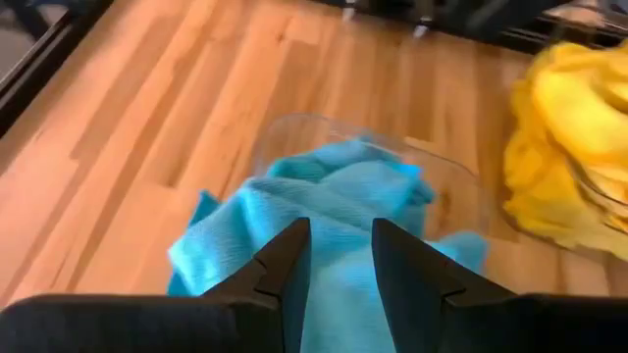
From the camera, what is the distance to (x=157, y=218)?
29.7 cm

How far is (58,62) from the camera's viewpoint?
1.177 feet

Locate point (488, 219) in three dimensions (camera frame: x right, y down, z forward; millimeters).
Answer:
(184, 42, 338)

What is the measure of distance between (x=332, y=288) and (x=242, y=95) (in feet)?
0.874

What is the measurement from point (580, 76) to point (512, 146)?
108 mm

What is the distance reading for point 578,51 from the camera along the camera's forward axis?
0.301m

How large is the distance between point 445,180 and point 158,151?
1.017 feet

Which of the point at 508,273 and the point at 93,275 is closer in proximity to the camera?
the point at 93,275

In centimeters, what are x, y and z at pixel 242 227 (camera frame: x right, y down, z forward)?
(-4.3, 2.8, 18.7)

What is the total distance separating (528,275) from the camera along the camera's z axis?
1.032 feet

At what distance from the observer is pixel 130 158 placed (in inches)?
12.62

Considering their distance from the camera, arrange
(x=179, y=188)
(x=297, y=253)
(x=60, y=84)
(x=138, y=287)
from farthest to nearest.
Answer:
(x=60, y=84), (x=179, y=188), (x=138, y=287), (x=297, y=253)

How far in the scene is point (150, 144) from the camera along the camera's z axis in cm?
33.0

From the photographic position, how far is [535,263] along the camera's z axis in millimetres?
321

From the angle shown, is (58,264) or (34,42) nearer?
(58,264)

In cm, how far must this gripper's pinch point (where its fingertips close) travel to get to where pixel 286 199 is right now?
9.1

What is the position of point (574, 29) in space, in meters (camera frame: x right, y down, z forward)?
(0.392, -0.227, 0.477)

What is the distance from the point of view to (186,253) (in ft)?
0.593

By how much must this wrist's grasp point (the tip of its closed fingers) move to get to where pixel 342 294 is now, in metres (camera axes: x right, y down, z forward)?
(0.005, 0.047, 0.073)

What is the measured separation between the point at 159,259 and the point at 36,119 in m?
0.207

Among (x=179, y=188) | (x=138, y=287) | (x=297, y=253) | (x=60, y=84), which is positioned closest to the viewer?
(x=297, y=253)

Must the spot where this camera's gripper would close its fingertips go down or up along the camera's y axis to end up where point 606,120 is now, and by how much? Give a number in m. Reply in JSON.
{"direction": "up", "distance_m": 0.066}

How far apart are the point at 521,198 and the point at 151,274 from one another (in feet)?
1.178

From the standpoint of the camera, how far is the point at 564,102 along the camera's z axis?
0.871 ft

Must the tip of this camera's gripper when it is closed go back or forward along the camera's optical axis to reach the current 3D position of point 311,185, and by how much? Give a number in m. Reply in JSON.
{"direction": "forward", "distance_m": 0.096}

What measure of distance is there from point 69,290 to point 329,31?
1.353ft

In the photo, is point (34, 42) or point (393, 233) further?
point (34, 42)
